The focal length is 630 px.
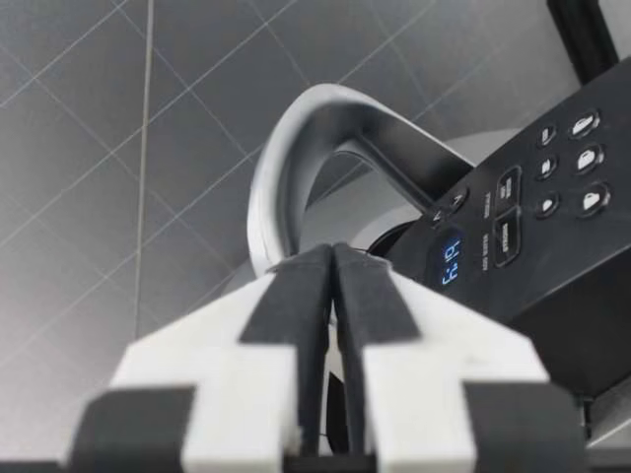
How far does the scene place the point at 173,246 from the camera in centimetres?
33.9

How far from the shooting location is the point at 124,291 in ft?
1.11

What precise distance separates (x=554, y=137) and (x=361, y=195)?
14.4cm

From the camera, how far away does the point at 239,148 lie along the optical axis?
1.085 feet

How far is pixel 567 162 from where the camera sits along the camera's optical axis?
17.6 cm

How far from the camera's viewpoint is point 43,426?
35.1 cm

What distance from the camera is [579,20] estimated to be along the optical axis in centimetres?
34.8

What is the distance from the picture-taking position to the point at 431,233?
0.740 feet

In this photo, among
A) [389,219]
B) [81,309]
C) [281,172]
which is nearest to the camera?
[281,172]

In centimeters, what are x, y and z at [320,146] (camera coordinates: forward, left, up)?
(20.3, 0.5, 2.8)

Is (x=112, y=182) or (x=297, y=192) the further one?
(x=112, y=182)

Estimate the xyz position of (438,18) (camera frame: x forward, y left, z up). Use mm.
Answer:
(342, -56, 117)

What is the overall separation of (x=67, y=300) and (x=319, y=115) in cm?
20.1

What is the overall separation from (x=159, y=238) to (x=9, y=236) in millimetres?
71

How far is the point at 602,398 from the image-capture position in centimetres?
17.5

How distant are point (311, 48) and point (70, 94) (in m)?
0.12

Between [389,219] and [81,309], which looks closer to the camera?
[389,219]

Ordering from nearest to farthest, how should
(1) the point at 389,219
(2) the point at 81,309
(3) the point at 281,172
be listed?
(3) the point at 281,172, (1) the point at 389,219, (2) the point at 81,309

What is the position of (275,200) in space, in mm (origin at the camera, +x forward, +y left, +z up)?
(171, 16, 9)

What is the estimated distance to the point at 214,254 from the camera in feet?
1.15

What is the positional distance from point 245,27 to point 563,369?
22.0 centimetres

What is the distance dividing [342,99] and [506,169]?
58mm

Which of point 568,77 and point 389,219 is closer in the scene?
point 389,219
